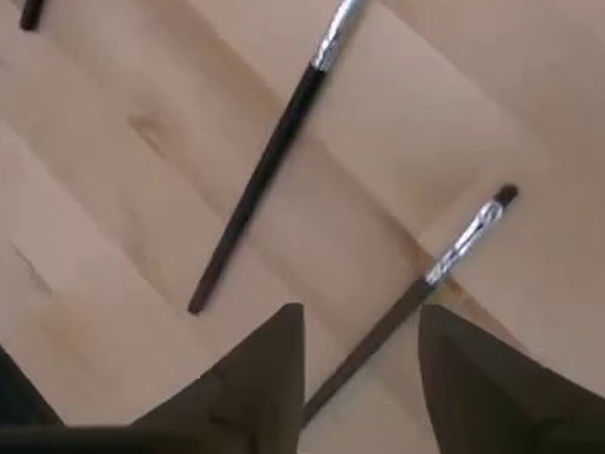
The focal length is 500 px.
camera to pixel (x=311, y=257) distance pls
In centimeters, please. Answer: About 17.8 centimeters
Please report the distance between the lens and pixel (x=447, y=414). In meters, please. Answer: About 0.087 meters
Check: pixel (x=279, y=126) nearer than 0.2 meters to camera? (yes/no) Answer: Yes
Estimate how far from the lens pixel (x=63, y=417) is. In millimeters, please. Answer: About 255 millimeters
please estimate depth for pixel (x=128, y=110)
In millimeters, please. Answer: About 200 millimeters
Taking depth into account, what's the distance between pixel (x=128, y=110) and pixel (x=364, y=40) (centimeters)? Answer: About 9.9 centimeters
